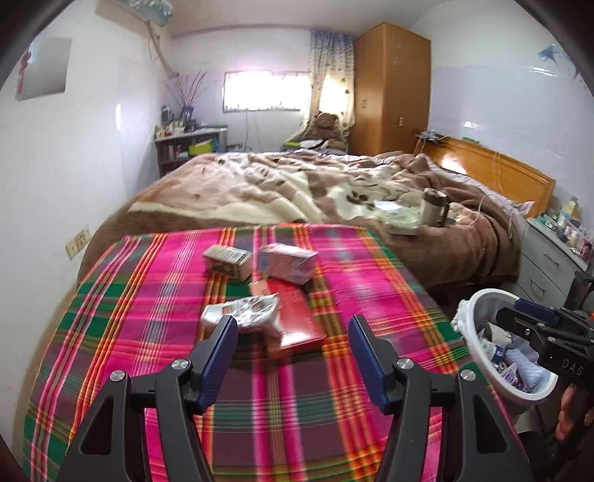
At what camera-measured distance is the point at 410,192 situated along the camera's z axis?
33.19 inches

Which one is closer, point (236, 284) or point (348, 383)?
point (348, 383)

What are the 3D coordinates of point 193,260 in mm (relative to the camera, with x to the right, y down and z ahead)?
(-164, 2, 346)

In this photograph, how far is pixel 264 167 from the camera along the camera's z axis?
1058mm

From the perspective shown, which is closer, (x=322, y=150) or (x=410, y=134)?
(x=410, y=134)

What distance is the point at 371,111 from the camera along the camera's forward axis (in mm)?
1800

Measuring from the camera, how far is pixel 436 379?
0.067 m

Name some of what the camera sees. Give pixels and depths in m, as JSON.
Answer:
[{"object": "crumpled silver wrapper", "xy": [245, 313], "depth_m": 0.221}, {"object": "pink-white carton", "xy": [288, 261], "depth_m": 0.289}, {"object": "flat red box", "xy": [297, 315], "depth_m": 0.247}, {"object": "tumbler", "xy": [433, 208], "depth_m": 0.667}, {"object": "small cream box", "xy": [227, 260], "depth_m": 0.306}, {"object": "plaid-covered table", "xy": [149, 297], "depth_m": 0.271}]

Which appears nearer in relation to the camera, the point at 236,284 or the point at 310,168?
the point at 236,284

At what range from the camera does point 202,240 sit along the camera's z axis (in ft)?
1.303

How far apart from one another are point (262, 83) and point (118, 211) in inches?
92.99

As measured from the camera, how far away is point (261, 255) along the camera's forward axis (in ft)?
0.983

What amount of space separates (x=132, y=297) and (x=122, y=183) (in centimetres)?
166.5

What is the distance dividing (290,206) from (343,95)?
2.320m

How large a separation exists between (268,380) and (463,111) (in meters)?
2.225

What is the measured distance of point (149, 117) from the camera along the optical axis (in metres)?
1.549

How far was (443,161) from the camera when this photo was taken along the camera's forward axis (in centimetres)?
150.4

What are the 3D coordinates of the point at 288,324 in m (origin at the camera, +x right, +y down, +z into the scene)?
(-0.007, 0.068, 0.236)
